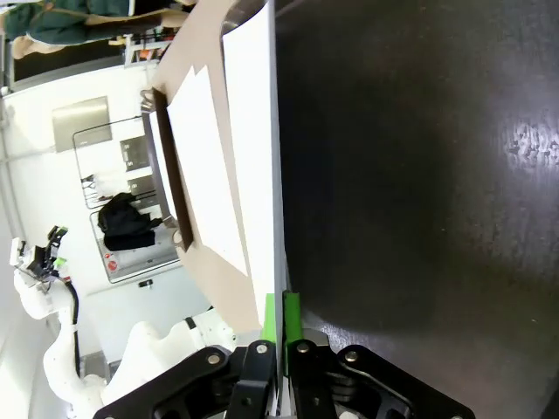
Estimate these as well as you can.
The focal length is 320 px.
The z-distance from the camera to the surface at [365, 151] is 17.3 cm.
Taking depth into account, the surface at [172, 350] and the surface at [365, 151] are 91.9 cm apart.
Depth-wise, of the surface at [22, 323] and the surface at [436, 387], the nearer is the surface at [436, 387].
